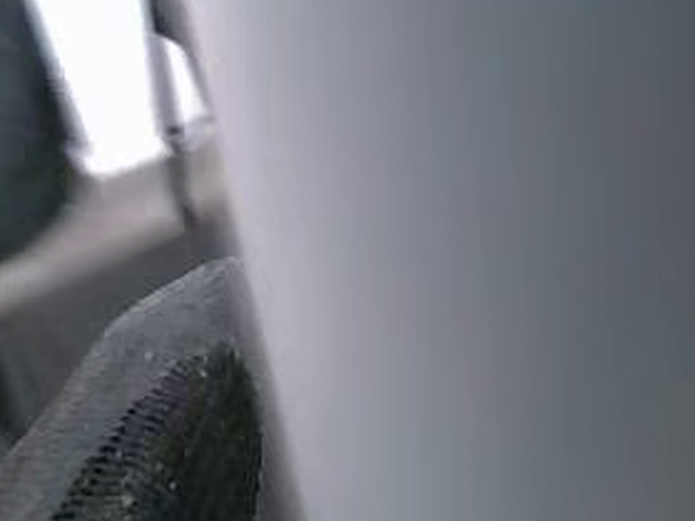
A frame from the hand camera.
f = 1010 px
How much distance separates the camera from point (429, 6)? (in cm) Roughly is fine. 4 cm
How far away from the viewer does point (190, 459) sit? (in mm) 72 mm
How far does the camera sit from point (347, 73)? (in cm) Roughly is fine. 5 cm
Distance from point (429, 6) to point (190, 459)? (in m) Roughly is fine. 0.04 m
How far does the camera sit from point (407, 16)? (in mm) 44 mm
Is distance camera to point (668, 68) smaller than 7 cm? yes
